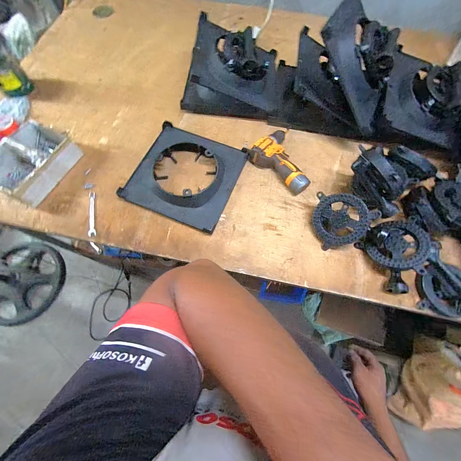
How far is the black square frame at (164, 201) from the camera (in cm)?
66.2
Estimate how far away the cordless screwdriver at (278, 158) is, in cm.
68.7
